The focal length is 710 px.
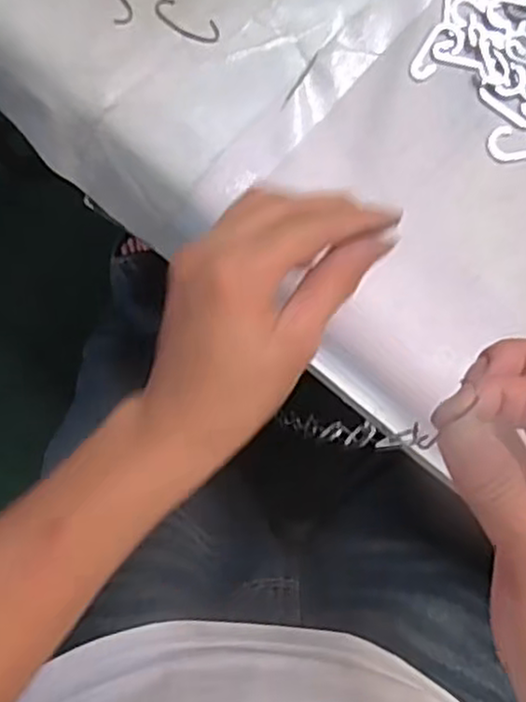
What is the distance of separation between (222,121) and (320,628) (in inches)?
11.02

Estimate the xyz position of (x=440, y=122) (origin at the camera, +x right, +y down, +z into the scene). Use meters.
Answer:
(0.096, -0.123, 0.387)

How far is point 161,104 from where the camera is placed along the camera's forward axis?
37.7cm

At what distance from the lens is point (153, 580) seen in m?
0.410

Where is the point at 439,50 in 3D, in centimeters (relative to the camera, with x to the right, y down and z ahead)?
(9.6, -16.2, 39.0)

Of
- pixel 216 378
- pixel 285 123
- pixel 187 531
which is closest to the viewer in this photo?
pixel 216 378

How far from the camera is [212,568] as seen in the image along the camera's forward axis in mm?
431

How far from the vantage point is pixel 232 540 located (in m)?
0.463

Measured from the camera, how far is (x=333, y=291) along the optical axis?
0.285 meters

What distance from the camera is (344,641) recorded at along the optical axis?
380 millimetres

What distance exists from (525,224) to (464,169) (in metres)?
0.044

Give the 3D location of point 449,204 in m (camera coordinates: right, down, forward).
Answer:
(0.100, -0.078, 0.382)

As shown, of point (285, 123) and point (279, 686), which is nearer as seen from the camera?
point (279, 686)

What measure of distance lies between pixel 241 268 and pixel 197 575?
0.759ft

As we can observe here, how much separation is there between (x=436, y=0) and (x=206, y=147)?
15.0 centimetres

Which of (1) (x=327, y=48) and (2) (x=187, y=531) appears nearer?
(1) (x=327, y=48)

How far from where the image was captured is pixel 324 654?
363mm

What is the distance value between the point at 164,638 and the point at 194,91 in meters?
0.288

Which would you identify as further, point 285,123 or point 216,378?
point 285,123

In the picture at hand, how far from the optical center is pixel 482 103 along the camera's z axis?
15.32 inches

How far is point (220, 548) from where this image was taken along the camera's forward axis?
0.453 meters

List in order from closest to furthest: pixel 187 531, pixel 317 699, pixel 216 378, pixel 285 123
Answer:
pixel 216 378, pixel 317 699, pixel 285 123, pixel 187 531

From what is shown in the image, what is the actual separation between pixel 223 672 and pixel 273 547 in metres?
0.119
